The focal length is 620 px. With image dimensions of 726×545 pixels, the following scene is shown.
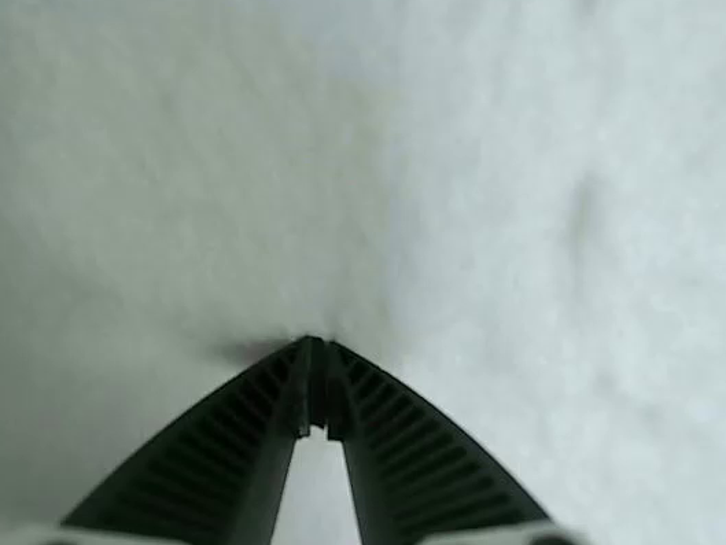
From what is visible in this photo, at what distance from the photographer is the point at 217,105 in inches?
5.30

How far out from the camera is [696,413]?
16.4cm

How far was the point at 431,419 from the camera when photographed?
10.2 cm

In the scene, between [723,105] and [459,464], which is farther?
[723,105]

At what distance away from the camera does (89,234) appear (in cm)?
14.2

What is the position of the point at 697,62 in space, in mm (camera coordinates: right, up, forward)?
(75, 47, 140)

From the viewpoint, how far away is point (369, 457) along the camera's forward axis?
3.80 inches

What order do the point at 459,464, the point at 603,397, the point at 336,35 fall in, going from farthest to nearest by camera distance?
the point at 603,397
the point at 336,35
the point at 459,464

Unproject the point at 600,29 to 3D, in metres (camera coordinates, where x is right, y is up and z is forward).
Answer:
(0.052, 0.053, 0.136)

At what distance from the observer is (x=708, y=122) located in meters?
0.143

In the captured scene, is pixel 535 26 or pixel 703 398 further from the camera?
pixel 703 398

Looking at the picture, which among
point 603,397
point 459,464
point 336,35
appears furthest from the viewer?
point 603,397

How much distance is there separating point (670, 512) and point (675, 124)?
4.17 inches

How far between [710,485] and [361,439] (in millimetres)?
123

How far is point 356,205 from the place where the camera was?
14.3cm

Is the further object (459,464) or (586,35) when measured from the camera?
(586,35)

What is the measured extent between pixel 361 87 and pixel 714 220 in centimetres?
9.0

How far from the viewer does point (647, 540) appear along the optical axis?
17.5 centimetres

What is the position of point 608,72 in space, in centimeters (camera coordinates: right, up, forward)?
(5.5, 4.5, 13.9)

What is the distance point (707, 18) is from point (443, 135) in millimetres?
63

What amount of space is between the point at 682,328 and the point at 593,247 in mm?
33

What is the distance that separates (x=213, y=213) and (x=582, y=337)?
0.095m

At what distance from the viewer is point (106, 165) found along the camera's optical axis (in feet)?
0.455
